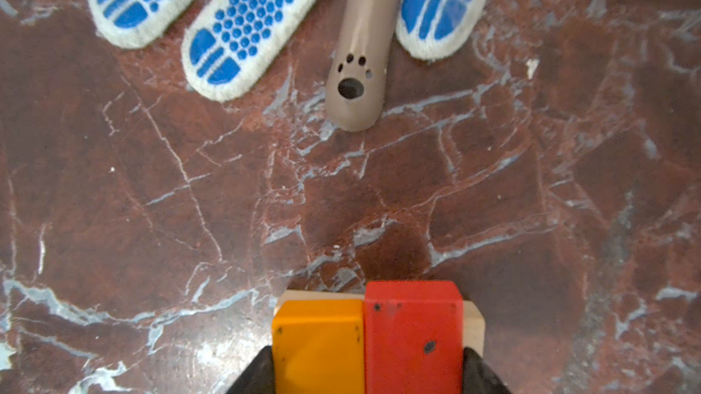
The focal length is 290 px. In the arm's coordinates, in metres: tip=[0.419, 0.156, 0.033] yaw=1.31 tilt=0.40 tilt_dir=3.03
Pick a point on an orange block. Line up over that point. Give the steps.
Orange block: pixel (319, 362)
Going straight down, the gripper lands at: (361, 360)
Offset right in the picture: about -0.012 m
Offset up in the picture: about 0.004 m
Picture right, in the arm's axes = (cos(yaw), sin(yaw)) = (cos(1.31), sin(1.31)) = (0.258, 0.966)
Picture up, in the arm's axes = (-sin(yaw), cos(yaw)) = (-0.966, 0.258)
Move = offset right * picture right + offset up * picture up = -0.012 * (0.258, 0.966) + 0.004 * (-0.966, 0.258) = (-0.007, -0.011) m
Target = tip + move = (0.419, 0.156) + (-0.007, -0.011) = (0.412, 0.145) m
Distance to move = sqrt((-0.007)^2 + (-0.011)^2) = 0.013 m
Already lined up (within 0.02 m)? 0.013 < 0.02, so yes
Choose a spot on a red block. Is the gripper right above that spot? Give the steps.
Red block: pixel (411, 349)
Going straight down, the gripper lands at: (361, 360)
Offset right in the picture: about 0.015 m
Offset up in the picture: about 0.009 m
Picture right, in the arm's axes = (cos(yaw), sin(yaw)) = (cos(1.31), sin(1.31)) = (0.258, 0.966)
Picture up, in the arm's axes = (-sin(yaw), cos(yaw)) = (-0.966, 0.258)
Move = offset right * picture right + offset up * picture up = 0.015 * (0.258, 0.966) + 0.009 * (-0.966, 0.258) = (-0.005, 0.017) m
Target = tip + move = (0.419, 0.156) + (-0.005, 0.017) = (0.414, 0.173) m
Distance to move = sqrt((-0.005)^2 + 0.017^2) = 0.018 m
Lined up (within 0.02 m)? 0.018 < 0.02, so yes
